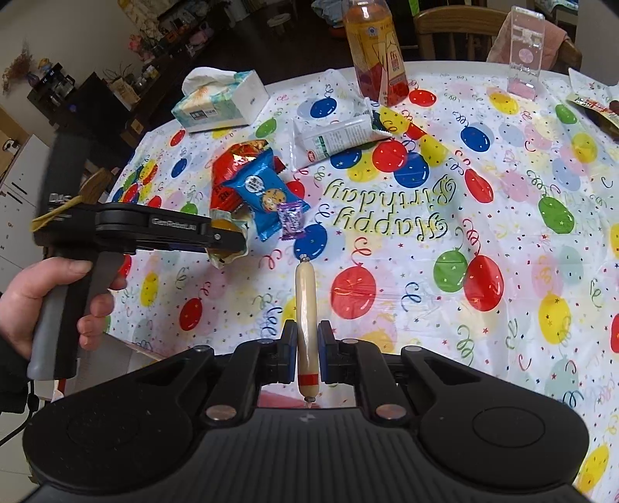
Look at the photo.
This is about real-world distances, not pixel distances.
Operator: If I drew a straight line from the point at (153,268) to the point at (145,66), how long would it be? A rough figure will do.
Robot: 123 in.
Operator: If I drew a straight line from the point at (103,145) to the point at (312,94), how long would it be? A rough figure will do.
Robot: 88 in.
Operator: If I drew a straight line from the point at (147,47) to the point at (504,229), how long would it be? A rough figure will do.
Robot: 140 in.
Operator: Between the point at (147,47) and the point at (504,229), which is nearer the lens?
Robot: The point at (504,229).
Operator: nearer the camera? the point at (145,66) or the point at (103,145)
Robot: The point at (103,145).
Operator: camera to the point at (312,94) distance pls
A rough figure will do.
Robot: 17 in.
Operator: Tell me the distance from the camera to the point at (153,268). A rough figure will do.
Robot: 15 in.
